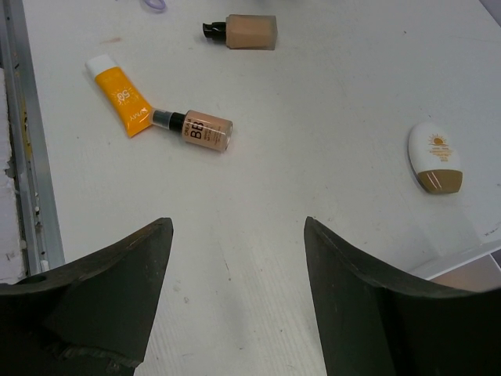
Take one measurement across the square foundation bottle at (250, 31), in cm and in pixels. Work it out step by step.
Physical size ≈ 10.1 cm
Edges: (202, 30), (277, 32)
Size in pixels = √((277 - 202)² + (32 - 30)²) = 75 px
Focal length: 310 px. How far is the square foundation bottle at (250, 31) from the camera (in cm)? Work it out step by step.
Distance from the camera = focal length × physical size / size in pixels = 310 × 10.1 / 75 = 41.7 cm
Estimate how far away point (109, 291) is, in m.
0.086
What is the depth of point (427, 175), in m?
0.365
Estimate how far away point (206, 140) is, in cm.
34.9
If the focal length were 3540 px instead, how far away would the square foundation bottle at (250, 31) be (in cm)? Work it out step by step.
Distance from the camera = focal length × physical size / size in pixels = 3540 × 10.1 / 75 = 476.7 cm
